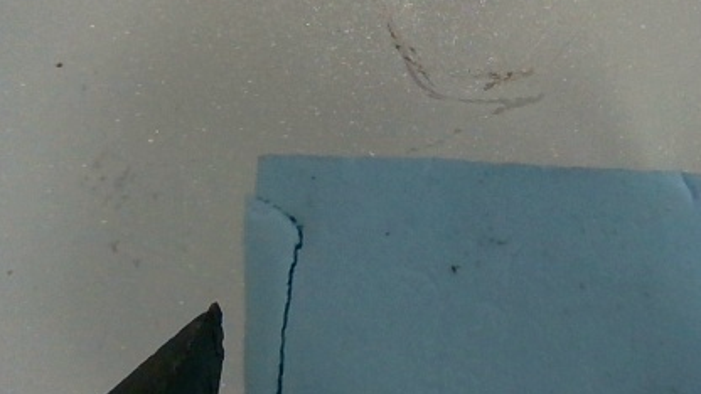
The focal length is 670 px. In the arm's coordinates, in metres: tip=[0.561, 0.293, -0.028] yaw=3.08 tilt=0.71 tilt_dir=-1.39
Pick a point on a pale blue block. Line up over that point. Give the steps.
Pale blue block: pixel (519, 332)
Where the gripper would land: (471, 320)
Offset right in the picture ≈ 0.008 m
Offset up in the picture ≈ 0.000 m
Picture right, in the arm's axes = (cos(yaw), sin(yaw)) = (cos(3.08), sin(3.08)) = (-0.998, 0.062)
Picture up, in the arm's axes = (-sin(yaw), cos(yaw)) = (-0.062, -0.998)
Move = offset right × picture right + offset up × picture up = 0.008 × (-0.998, 0.062) + 0.000 × (-0.062, -0.998) = (-0.008, 0.000) m
Target = tip + move = (0.561, 0.293) + (-0.008, 0.000) = (0.553, 0.293) m
Distance to move = √((-0.008)² + 0.000²) = 0.008 m
Lined up before moving (within 0.02 m)? 0.008 < 0.02, so yes
